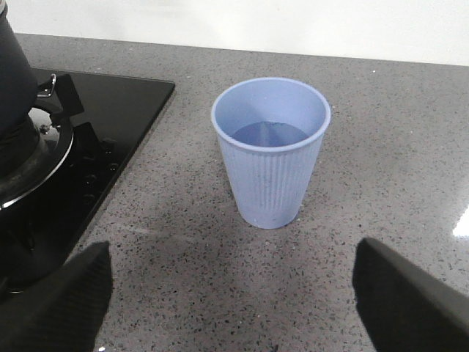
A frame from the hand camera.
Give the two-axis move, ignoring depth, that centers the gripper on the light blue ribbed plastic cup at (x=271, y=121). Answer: right 2.9 cm / up 0.6 cm
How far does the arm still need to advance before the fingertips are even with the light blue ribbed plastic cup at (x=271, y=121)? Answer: 18.1 cm
